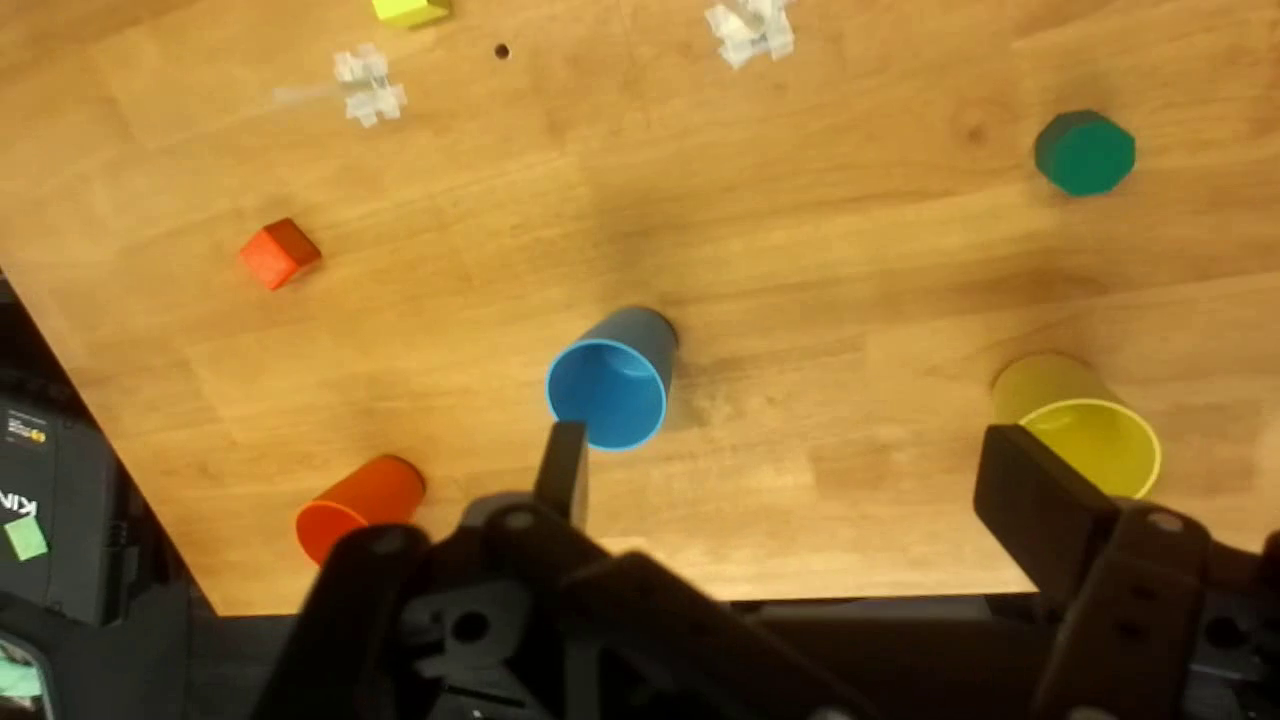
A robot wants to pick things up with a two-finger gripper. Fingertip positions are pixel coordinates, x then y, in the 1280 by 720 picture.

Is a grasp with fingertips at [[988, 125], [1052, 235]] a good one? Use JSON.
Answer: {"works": false, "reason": "slips"}

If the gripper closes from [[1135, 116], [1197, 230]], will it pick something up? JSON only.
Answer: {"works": false, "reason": "slips"}

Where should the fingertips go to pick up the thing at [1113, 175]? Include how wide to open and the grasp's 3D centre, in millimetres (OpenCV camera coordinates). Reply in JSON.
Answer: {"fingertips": [[1034, 194], [1118, 99]], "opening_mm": 58, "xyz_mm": [231, -116, 393]}

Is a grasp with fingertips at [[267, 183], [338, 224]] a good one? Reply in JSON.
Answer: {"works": false, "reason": "misses"}

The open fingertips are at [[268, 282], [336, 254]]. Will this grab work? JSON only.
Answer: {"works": true}

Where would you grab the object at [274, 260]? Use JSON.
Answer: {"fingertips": [[281, 297], [298, 204]]}

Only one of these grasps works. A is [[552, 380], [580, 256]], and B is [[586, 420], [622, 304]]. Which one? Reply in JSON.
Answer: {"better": "B", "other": "slips"}

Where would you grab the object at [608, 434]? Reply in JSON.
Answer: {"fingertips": [[558, 336], [680, 409]]}

